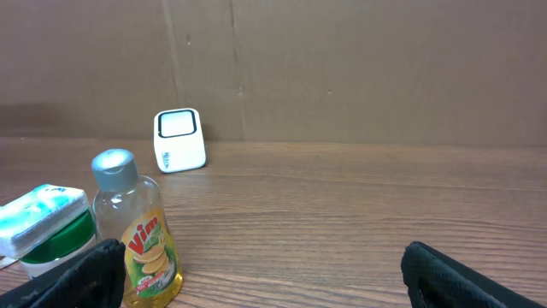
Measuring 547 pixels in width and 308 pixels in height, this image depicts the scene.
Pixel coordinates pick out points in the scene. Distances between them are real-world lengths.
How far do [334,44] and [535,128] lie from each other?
1.419 feet

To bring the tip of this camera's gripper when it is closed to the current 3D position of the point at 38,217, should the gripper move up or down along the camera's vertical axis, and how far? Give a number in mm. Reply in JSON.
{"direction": "down", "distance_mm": 23}

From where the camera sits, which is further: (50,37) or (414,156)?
(50,37)

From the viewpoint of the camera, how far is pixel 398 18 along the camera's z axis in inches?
19.77

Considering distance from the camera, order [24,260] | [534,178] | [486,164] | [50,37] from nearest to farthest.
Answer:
[24,260]
[534,178]
[486,164]
[50,37]

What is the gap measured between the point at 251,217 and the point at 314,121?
0.964 ft

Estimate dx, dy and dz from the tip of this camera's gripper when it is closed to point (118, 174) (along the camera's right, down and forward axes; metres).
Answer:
(-0.120, -0.018, 0.123)

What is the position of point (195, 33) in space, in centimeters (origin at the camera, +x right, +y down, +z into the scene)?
(-15.7, -24.6, 57.2)

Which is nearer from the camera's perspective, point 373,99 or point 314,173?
point 314,173

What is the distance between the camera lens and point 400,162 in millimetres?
529

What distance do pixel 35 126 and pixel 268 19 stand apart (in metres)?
0.696

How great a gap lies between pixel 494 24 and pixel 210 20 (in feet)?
1.708

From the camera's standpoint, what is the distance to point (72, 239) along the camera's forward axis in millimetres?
268

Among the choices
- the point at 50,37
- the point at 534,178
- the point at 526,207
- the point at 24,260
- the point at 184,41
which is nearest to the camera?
the point at 24,260

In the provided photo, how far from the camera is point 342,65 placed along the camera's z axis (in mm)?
552

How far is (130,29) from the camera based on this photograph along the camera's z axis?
0.590 m

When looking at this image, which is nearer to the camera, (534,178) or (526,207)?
(526,207)

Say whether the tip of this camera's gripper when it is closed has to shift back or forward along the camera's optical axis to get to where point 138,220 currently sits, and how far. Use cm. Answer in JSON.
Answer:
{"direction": "forward", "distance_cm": 14.1}

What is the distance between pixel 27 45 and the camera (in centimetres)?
65.0

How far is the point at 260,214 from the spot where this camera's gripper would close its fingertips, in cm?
31.8

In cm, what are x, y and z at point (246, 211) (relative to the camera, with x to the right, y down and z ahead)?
(-3.6, 8.7, 41.3)

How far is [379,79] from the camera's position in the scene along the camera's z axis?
55.3 centimetres

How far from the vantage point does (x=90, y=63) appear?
641mm

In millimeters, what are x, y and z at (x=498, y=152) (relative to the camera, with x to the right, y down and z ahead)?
(456, 0, 549)

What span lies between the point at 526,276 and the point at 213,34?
606 mm

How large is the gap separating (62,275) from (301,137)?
584 mm

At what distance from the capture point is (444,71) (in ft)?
1.731
